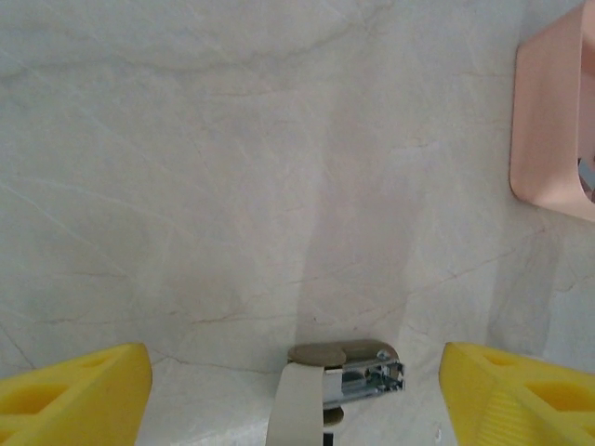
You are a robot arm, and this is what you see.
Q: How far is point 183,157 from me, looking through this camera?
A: Roughly 15.2 centimeters.
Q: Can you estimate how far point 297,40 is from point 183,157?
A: Roughly 8.2 centimeters.
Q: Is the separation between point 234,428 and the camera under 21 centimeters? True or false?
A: True.
